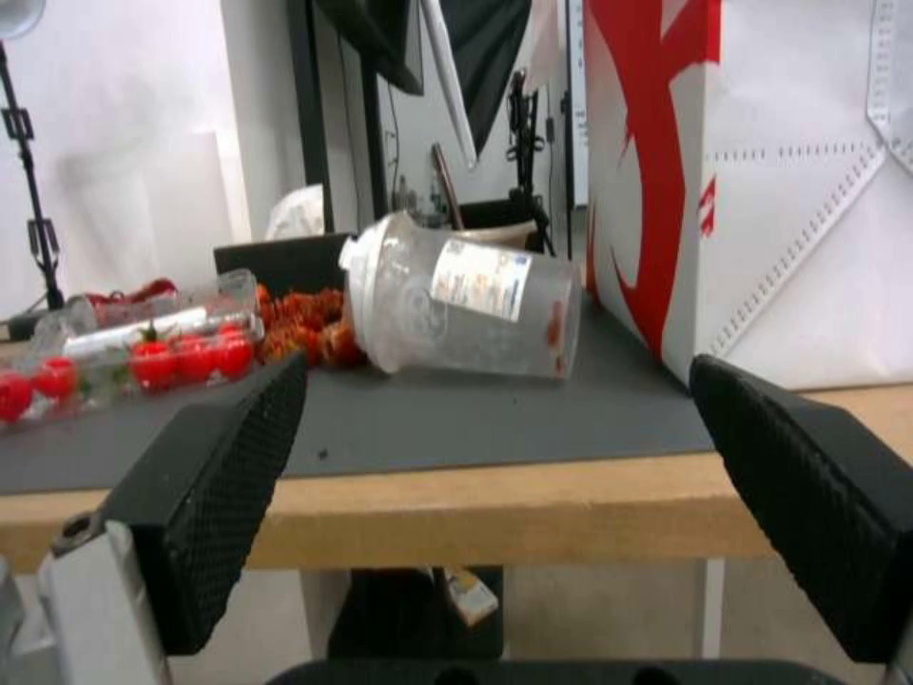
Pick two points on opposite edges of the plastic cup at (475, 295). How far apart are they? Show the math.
Actual span ≈ 16.1 cm
Edge pixels: (347, 292), (580, 298)
Span in the image = sqrt((580 - 347)^2 + (298 - 292)^2) = 233 px
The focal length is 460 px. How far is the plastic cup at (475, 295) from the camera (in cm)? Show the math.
Distance from the camera = focal length * actual span / span in the image = 460 * 16.1 / 233 = 31.8 cm
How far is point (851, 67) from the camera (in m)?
0.221
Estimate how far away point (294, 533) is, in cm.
20.0
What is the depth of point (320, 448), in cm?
25.4
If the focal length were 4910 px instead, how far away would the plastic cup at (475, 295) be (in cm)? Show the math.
Distance from the camera = focal length * actual span / span in the image = 4910 * 16.1 / 233 = 339.3 cm
